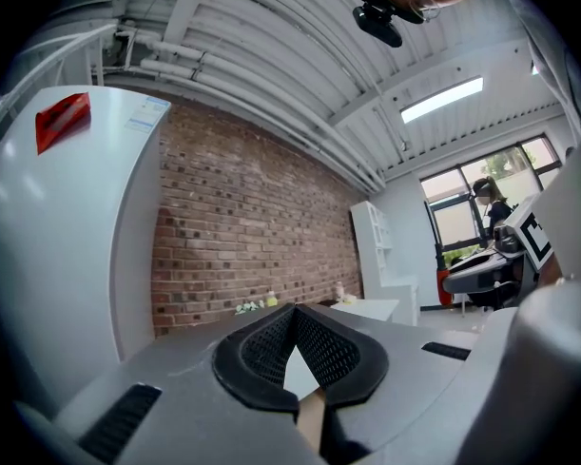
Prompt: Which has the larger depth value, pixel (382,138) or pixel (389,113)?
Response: pixel (382,138)

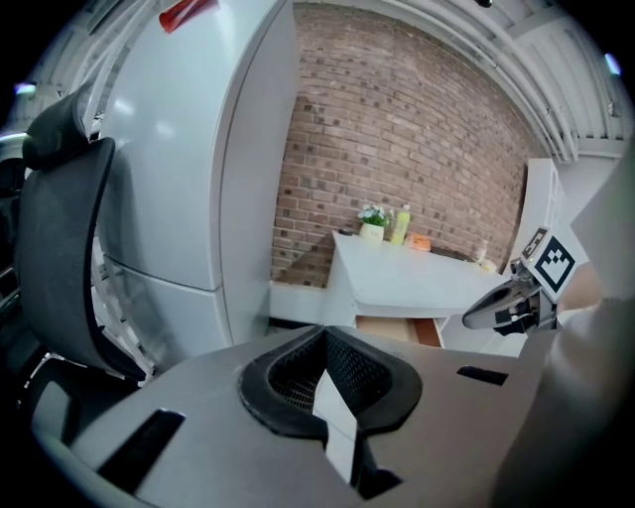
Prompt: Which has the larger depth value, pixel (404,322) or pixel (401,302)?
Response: pixel (404,322)

